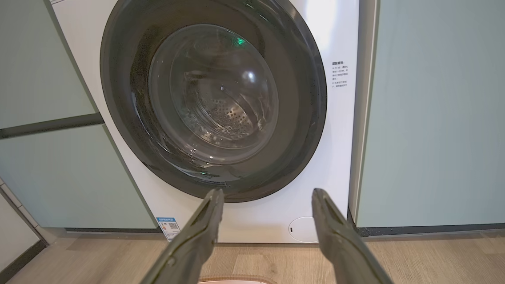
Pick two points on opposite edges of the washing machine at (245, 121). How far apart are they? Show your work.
Actual span ≈ 59.6 cm
Edge pixels: (105, 121), (352, 121)
Apparent span = 352 - 105 = 247 px
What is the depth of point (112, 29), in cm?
41.7
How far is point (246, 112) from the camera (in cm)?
51.1
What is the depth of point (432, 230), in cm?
62.1
